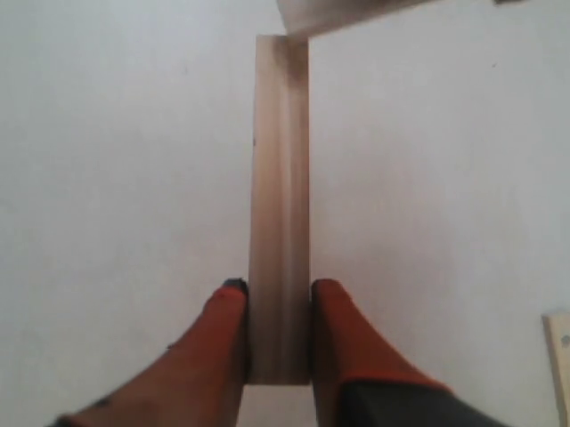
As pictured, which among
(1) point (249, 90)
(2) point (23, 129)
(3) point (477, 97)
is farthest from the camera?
(3) point (477, 97)

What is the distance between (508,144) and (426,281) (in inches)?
4.16

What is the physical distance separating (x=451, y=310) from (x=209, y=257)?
14.9 cm

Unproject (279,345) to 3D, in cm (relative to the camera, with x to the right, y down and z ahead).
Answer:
(-0.1, 3.6, 10.5)

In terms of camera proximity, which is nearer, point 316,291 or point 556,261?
point 316,291

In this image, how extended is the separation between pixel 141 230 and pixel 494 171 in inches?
8.56

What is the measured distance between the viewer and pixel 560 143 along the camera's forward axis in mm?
295

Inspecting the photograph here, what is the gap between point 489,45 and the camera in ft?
0.948

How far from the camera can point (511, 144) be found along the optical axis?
286 mm

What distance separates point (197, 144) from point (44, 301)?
10.8cm

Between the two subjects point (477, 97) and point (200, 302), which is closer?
point (200, 302)

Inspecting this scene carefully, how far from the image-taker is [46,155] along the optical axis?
0.220m

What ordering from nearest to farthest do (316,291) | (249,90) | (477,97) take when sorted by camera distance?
(316,291) < (249,90) < (477,97)

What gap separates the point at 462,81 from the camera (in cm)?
28.2

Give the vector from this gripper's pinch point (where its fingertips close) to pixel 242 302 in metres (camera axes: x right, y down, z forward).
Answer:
(-0.009, -0.006, -0.015)

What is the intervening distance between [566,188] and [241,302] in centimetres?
27.5

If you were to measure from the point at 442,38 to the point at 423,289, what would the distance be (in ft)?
0.518

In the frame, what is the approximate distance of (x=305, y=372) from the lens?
7.4 centimetres

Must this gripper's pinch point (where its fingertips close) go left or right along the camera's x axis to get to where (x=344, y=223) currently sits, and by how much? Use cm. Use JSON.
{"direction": "right", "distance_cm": 3.6}

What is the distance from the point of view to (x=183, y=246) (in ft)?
0.764

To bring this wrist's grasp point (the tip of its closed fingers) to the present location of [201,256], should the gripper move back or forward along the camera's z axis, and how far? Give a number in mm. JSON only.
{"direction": "forward", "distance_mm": 115}

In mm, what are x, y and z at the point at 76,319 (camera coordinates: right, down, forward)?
(-102, 61, 218)

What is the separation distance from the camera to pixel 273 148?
0.374 feet

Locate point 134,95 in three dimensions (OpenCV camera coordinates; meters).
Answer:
(-0.079, -0.053, 0.233)

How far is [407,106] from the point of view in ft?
0.888

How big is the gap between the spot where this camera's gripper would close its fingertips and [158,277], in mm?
127
